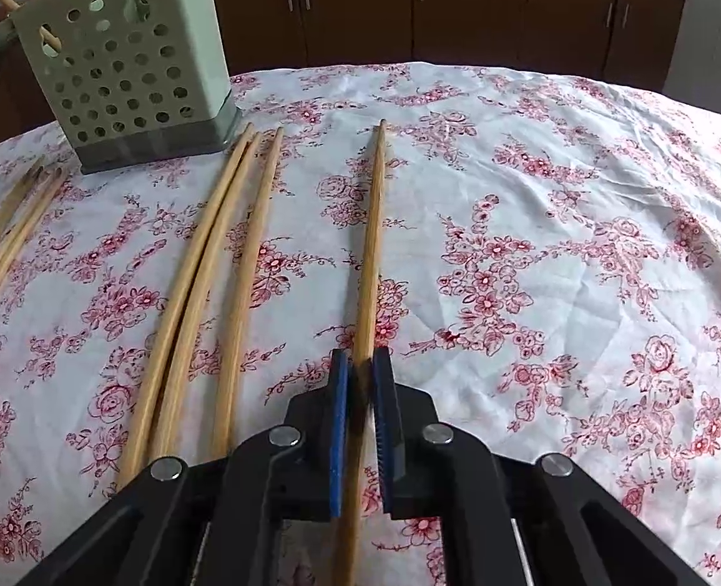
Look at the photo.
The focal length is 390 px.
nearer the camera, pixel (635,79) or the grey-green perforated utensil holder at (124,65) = grey-green perforated utensil holder at (124,65)
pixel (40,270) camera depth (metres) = 0.168
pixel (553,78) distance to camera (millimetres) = 288
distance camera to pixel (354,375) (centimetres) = 12.5
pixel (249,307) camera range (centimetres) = 15.0
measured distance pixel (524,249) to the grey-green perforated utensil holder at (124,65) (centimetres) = 24.0
